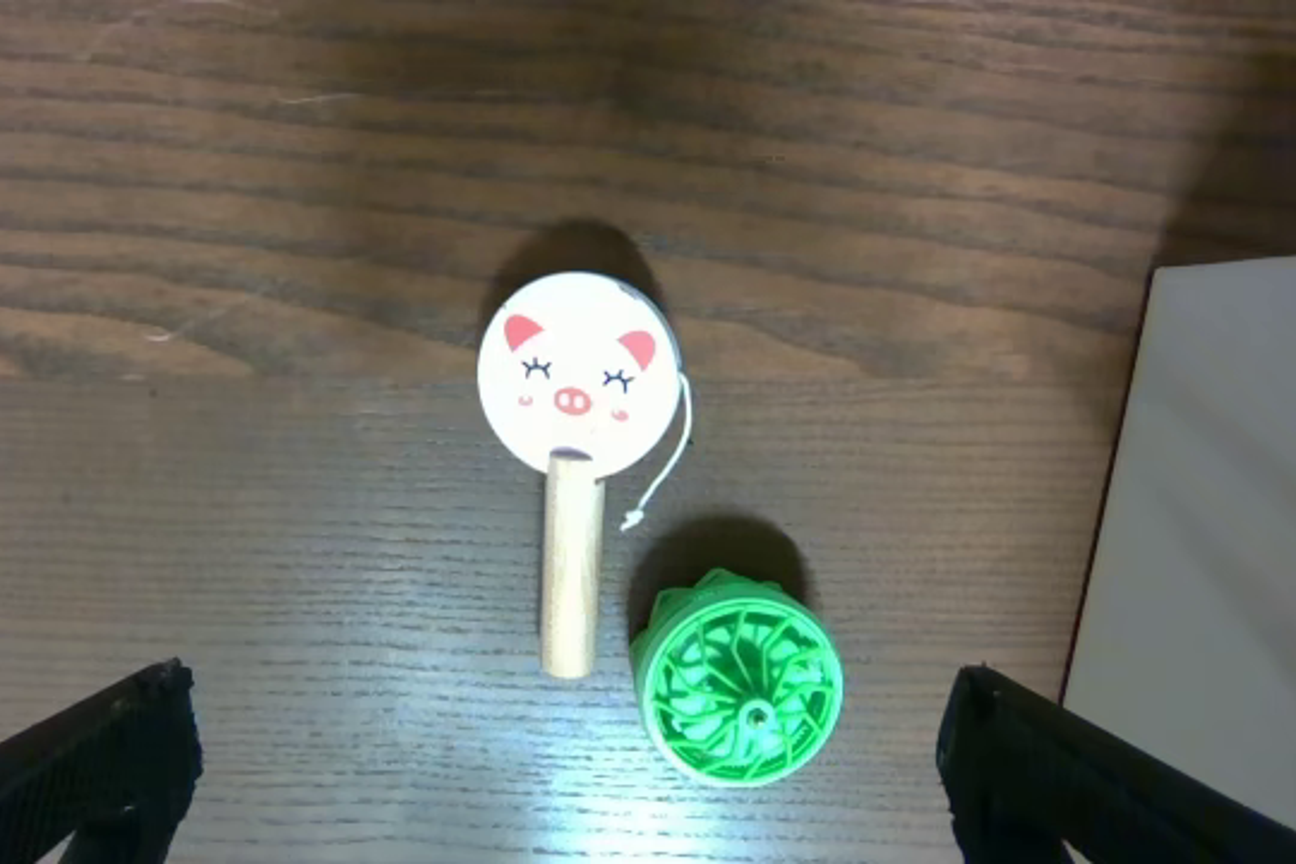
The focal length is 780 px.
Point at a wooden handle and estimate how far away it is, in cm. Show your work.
Position in the image: (577, 490)
Edges: (566, 678), (576, 455)
Size in the image = sqrt((576 - 566)^2 + (678 - 455)^2) = 223 px
Actual size ≈ 5.9 cm
Depth = focal length * actual size / size in the image = 780 * 5.9 / 223 = 20.6 cm
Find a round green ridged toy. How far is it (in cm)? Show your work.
Position in the image: (735, 661)
Edges: (697, 587), (779, 779)
Size in the image = sqrt((779 - 697)^2 + (779 - 587)^2) = 209 px
Actual size ≈ 5.2 cm
Depth = focal length * actual size / size in the image = 780 * 5.2 / 209 = 19.4 cm
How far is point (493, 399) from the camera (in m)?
0.195
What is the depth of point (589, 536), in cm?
19.5
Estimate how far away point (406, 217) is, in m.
0.200
